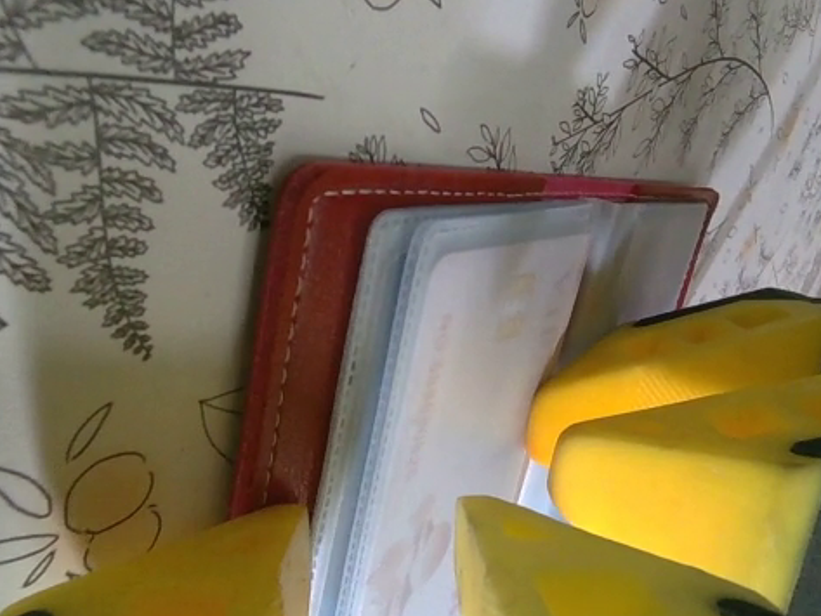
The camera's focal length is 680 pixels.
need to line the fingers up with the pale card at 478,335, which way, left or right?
Right.

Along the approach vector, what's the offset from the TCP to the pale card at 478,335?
Around 0.026 m.

